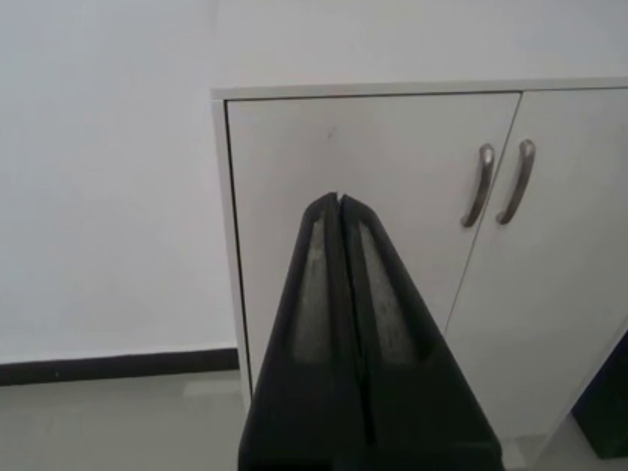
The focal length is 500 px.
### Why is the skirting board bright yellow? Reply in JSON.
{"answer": "The skirting board isn't yellow; it is black."}

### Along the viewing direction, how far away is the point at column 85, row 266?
78.8 cm

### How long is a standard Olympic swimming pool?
50 metres

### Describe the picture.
A black two-fingered gripper points toward a white cabinet with two closed doors and curved metal handles, beside a white wall.

